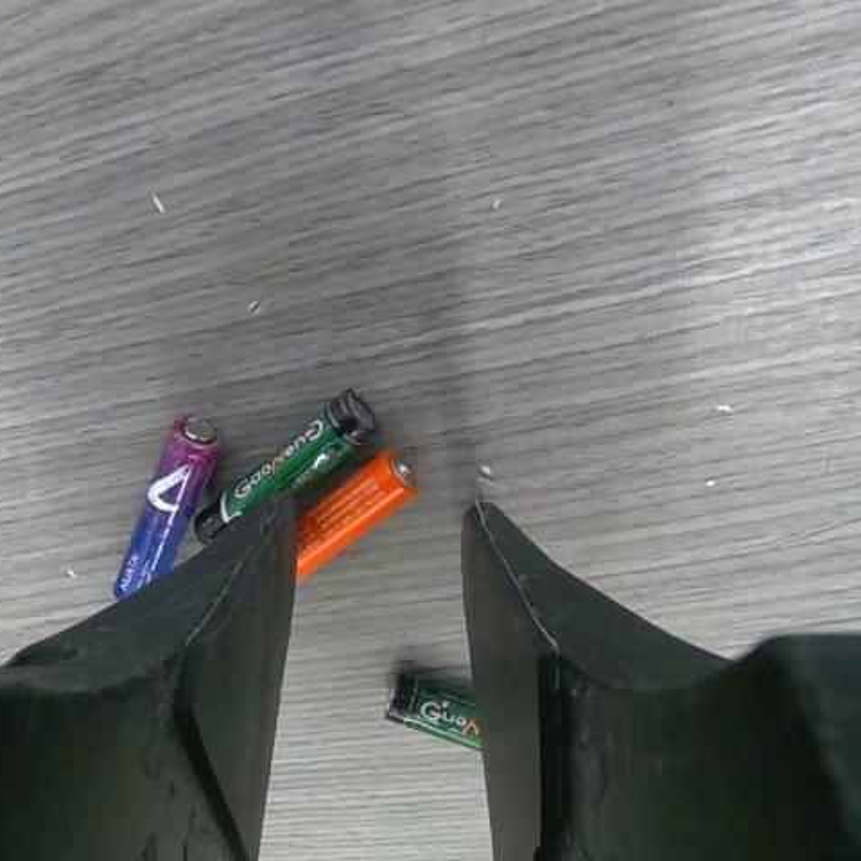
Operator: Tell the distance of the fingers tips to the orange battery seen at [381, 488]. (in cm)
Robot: Around 0.9 cm, I'd say.
